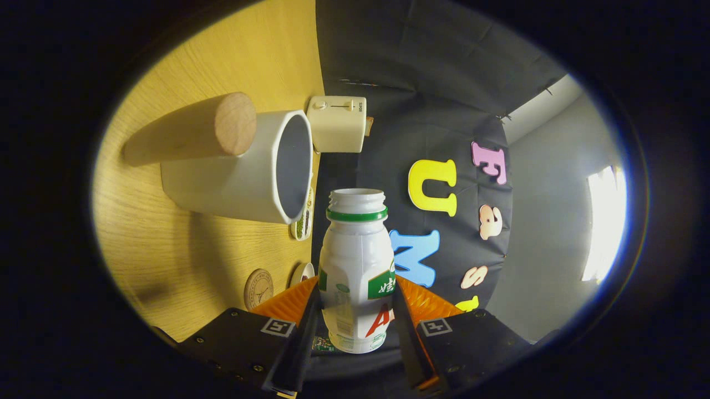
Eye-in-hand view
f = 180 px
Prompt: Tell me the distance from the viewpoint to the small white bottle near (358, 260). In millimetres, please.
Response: 101

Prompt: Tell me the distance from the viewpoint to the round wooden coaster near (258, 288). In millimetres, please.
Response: 243

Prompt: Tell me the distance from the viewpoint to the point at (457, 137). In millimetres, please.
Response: 994

